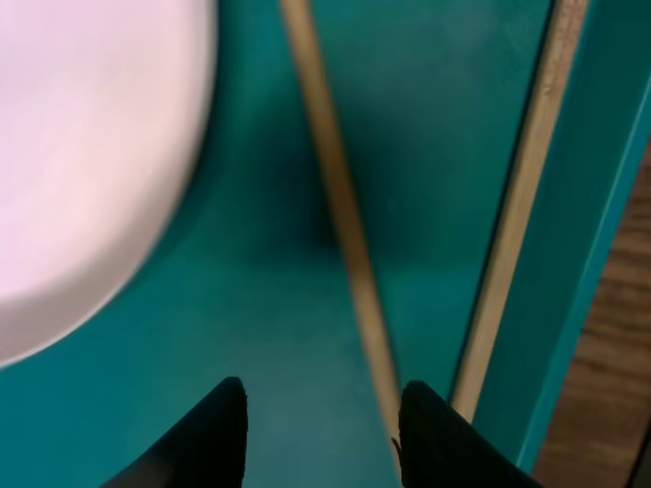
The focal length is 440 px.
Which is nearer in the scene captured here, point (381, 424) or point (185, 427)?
point (185, 427)

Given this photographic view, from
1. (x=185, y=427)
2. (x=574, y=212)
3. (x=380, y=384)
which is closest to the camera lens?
(x=185, y=427)

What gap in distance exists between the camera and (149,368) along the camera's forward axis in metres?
0.139

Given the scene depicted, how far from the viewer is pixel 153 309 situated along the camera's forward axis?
134mm

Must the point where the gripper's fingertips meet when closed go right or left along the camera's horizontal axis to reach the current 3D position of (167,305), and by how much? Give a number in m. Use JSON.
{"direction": "left", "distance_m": 0.047}

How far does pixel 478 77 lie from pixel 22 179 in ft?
0.420

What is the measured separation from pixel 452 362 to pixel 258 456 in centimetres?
7.0

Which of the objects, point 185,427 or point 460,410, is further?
point 460,410

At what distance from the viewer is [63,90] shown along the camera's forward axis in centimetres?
11.5

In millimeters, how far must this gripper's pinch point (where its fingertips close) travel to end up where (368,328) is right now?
40

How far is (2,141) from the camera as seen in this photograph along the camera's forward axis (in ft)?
0.392

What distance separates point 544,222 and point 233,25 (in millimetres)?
98

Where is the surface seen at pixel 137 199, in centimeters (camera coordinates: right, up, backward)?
(-5.1, 1.2, -11.8)

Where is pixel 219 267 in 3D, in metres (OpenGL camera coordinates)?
(-0.032, -0.007, -0.130)

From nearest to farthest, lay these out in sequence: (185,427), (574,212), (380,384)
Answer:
(185,427) < (574,212) < (380,384)

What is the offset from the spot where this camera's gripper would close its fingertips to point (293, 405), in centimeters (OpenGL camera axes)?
(-0.9, -1.7, -4.4)

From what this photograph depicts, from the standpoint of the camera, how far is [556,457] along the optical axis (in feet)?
0.473

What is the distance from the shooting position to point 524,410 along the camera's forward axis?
0.409ft

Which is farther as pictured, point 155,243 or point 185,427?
point 155,243

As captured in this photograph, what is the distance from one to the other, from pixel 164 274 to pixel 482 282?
0.094m

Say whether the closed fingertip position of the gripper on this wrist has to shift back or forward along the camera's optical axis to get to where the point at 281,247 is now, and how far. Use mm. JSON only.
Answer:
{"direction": "forward", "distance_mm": 33}

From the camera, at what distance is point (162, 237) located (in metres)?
0.129

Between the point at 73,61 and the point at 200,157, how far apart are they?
39 mm

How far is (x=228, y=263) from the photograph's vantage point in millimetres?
130

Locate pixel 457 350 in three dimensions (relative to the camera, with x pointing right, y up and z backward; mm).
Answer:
(40, -32, -134)

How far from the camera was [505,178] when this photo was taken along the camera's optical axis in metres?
0.122

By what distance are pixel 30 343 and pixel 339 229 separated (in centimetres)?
9.2
